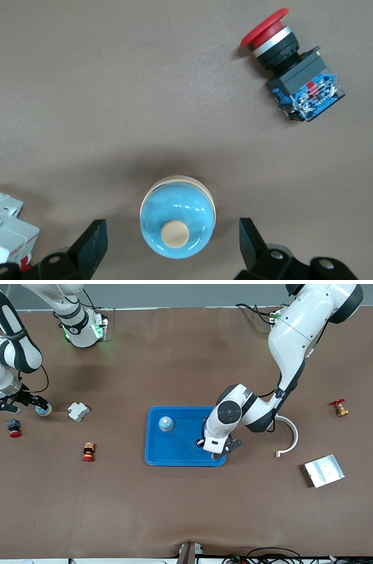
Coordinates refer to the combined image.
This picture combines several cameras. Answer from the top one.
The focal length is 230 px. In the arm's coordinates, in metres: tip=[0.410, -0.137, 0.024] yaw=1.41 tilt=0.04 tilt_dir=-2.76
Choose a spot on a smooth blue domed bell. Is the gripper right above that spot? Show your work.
Smooth blue domed bell: pixel (178, 223)
Spot straight below the gripper: (172, 223)
Offset right in the image ~ 0.005 m
Offset up in the image ~ 0.003 m
Image right, in the arm's axes = (cos(yaw), sin(yaw)) = (cos(1.41), sin(1.41)) = (0.160, 0.987)
Image up, in the arm's axes = (-sin(yaw), cos(yaw)) = (-0.987, 0.160)
Move = offset right * image right + offset up * image up = 0.005 * (0.160, 0.987) + 0.003 * (-0.987, 0.160) = (-0.002, 0.005) m
Target = tip + move = (0.410, -0.137) + (-0.002, 0.005) = (0.408, -0.132) m
Length of the move = sqrt((-0.002)**2 + 0.005**2) = 0.005 m
Lined up (within 0.02 m)? 0.005 < 0.02, so yes
